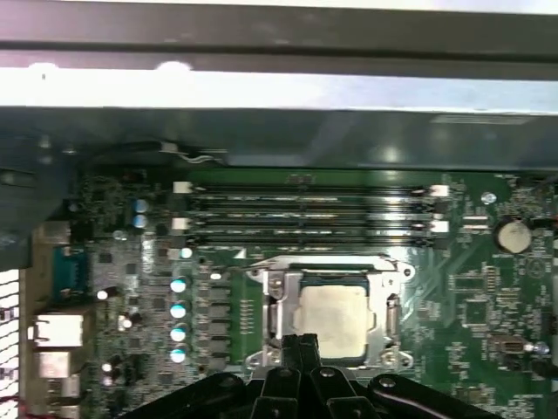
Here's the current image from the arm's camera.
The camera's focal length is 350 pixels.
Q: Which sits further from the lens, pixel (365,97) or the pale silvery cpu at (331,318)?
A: pale silvery cpu at (331,318)
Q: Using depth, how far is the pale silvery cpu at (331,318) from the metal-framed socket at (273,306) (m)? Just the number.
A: 0.036
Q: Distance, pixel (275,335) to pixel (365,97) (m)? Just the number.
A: 0.173
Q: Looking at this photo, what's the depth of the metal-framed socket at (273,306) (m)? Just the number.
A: 0.210
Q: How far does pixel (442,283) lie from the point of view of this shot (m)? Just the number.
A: 0.217
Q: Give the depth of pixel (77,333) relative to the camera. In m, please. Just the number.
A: 0.181
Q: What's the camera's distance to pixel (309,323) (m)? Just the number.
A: 0.206
